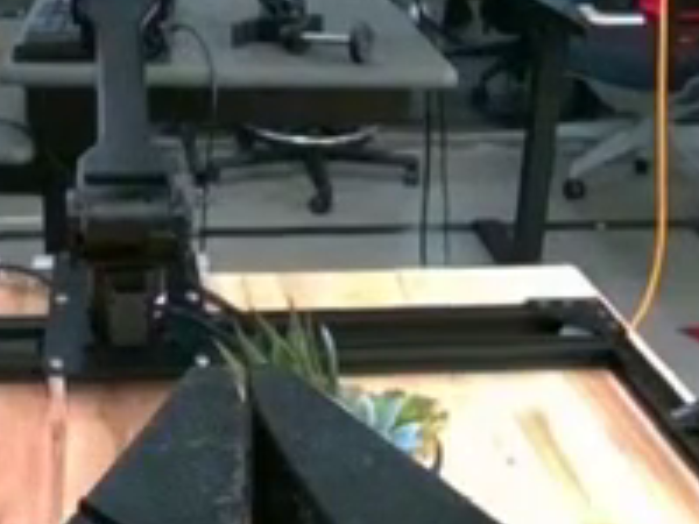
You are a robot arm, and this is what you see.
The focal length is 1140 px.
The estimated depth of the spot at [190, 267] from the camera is 85.9 centimeters.
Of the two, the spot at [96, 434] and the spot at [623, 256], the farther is the spot at [623, 256].
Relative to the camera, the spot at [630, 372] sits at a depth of 89.5 centimeters.
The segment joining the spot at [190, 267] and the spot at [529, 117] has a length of 221.7 centimeters.
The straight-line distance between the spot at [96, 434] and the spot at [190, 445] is 70.9 centimeters.
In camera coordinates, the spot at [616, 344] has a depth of 91.9 centimeters.
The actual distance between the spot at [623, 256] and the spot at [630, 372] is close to 244.4 centimeters.
